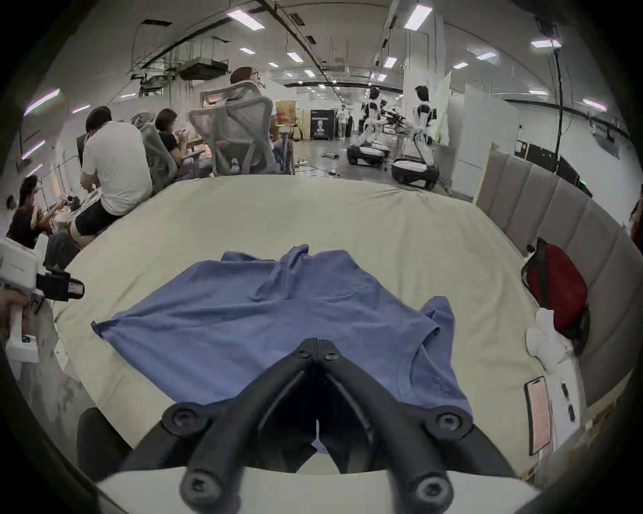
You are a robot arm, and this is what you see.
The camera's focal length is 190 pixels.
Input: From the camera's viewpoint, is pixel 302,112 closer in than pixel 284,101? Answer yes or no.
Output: No
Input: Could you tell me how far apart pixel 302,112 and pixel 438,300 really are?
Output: 7767 mm
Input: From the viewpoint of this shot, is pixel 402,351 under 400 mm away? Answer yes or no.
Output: Yes
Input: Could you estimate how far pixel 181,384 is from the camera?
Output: 186 mm
